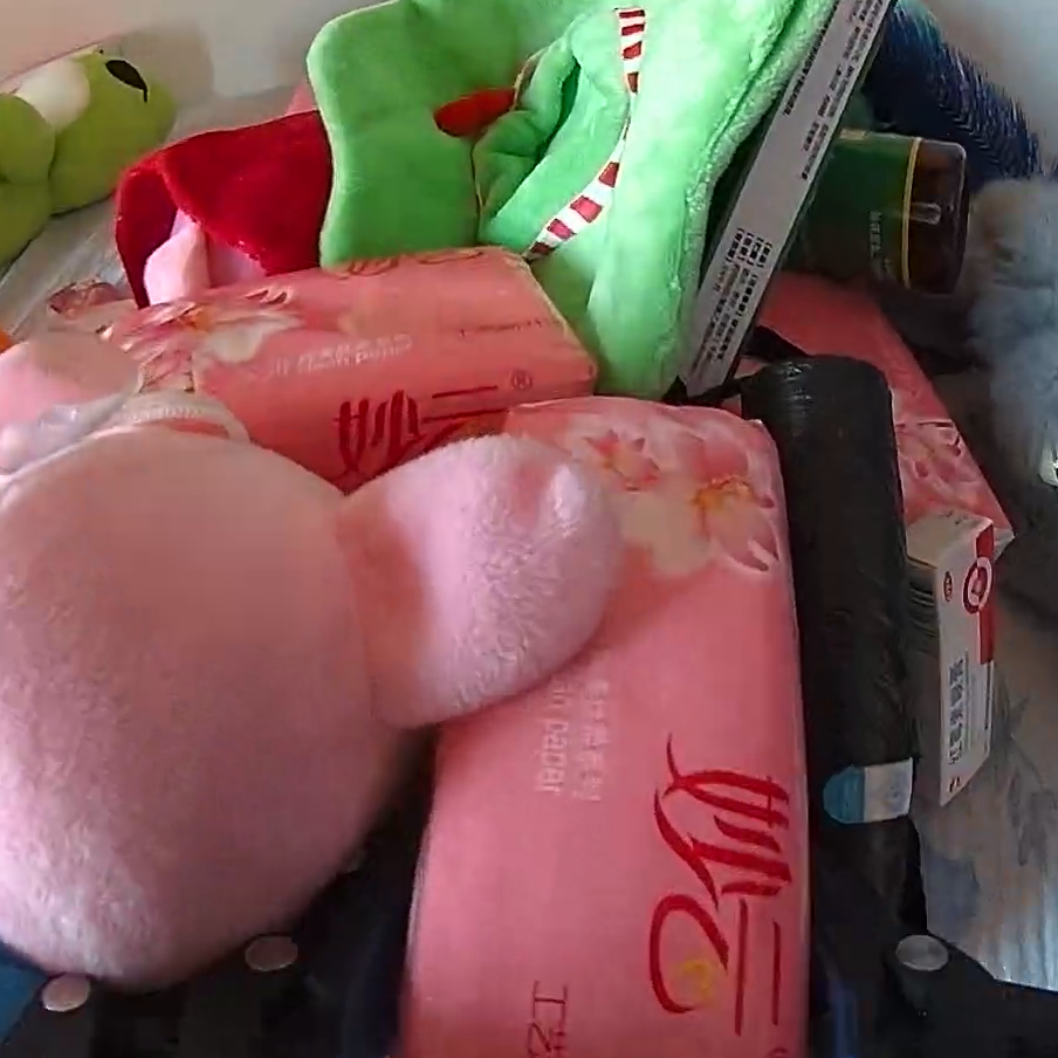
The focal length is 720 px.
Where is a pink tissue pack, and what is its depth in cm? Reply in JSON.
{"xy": [600, 1050], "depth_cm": 6.8}
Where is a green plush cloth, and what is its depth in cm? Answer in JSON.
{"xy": [535, 163], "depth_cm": 19.4}
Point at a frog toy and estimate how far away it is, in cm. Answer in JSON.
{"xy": [119, 115], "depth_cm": 26.2}
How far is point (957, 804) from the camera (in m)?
0.176
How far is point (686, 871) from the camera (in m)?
0.077
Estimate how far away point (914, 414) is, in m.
0.174
